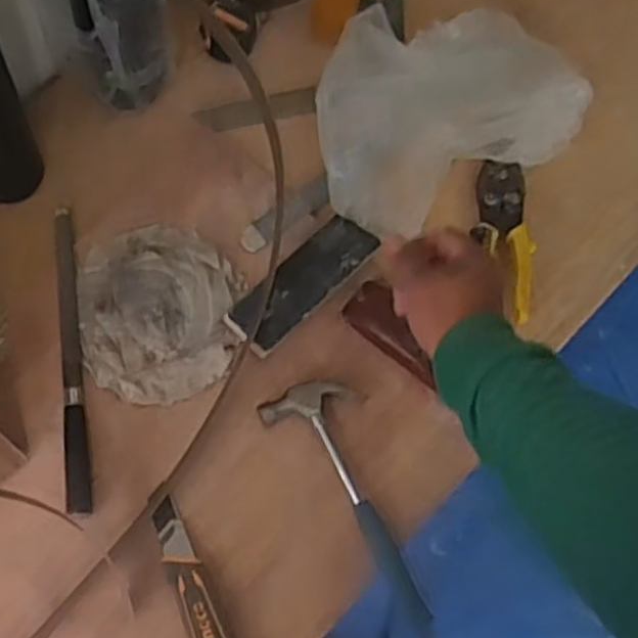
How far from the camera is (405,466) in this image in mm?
751

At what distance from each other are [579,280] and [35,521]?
612 mm

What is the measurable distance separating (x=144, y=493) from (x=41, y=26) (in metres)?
0.49

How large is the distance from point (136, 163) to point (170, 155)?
0.04 metres

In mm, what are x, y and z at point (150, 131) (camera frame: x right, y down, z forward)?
(-190, -205, 864)

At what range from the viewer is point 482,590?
128.7cm

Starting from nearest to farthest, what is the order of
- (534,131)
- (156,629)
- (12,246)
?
(156,629)
(12,246)
(534,131)

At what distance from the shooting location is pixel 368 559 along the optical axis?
69.8 centimetres

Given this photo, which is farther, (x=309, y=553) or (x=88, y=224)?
(x=88, y=224)

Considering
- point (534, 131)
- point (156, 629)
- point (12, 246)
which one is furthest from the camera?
point (534, 131)

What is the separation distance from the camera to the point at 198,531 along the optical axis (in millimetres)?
699

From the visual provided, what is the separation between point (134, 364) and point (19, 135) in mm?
252

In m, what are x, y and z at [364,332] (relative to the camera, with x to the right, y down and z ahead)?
(0.043, 0.017, 0.786)

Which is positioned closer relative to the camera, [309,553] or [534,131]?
[309,553]

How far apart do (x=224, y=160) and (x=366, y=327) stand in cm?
24.8

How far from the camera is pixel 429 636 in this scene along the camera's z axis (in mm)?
1282

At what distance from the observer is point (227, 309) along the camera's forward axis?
2.530 feet

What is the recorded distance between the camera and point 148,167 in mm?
849

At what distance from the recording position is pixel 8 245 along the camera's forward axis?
2.509 ft

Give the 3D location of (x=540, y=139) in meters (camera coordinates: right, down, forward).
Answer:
(0.225, -0.180, 0.868)

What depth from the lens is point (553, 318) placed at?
83.8 centimetres

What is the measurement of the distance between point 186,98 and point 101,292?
0.839ft
